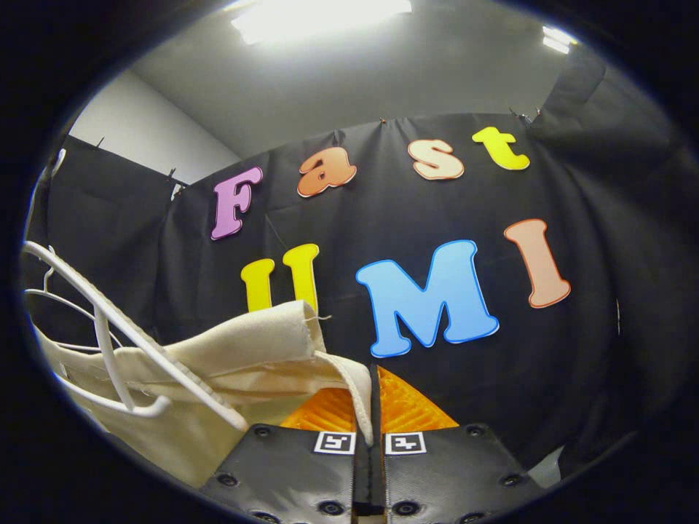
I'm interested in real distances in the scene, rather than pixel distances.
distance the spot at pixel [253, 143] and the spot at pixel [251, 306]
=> ~93.3 inches
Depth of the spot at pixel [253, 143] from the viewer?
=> ~83.7 inches
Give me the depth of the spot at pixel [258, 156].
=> ~36.0 inches
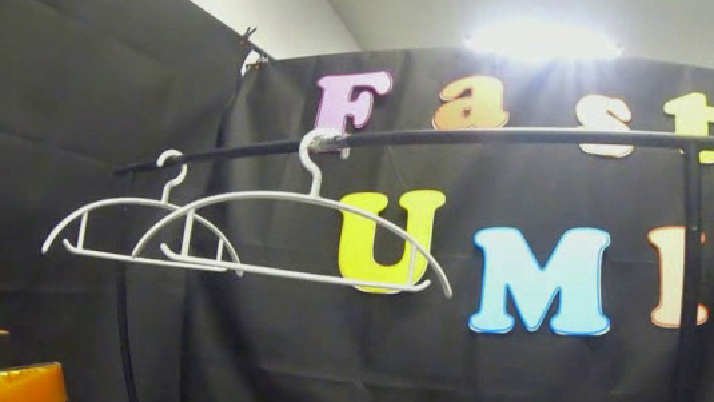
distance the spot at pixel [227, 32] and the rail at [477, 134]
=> ~54.3 inches
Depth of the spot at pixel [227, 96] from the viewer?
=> ~58.0 inches
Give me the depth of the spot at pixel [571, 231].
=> ~36.7 inches
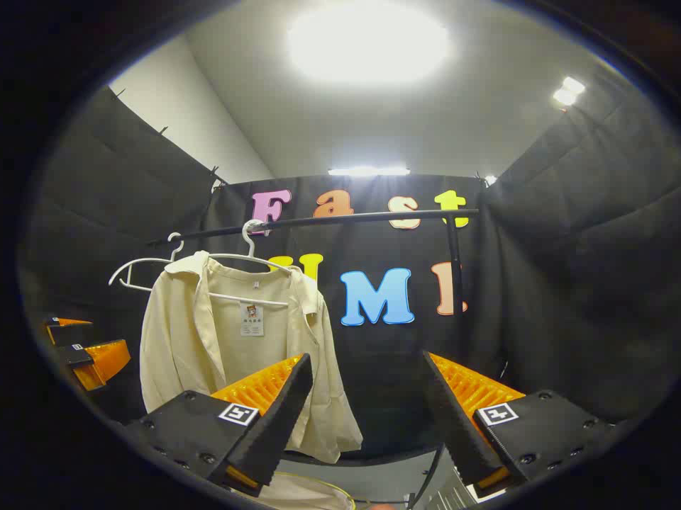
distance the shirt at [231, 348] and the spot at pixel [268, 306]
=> ~5.3 inches
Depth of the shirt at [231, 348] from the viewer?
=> ~15.5 inches
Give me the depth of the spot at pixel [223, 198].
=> ~50.8 inches
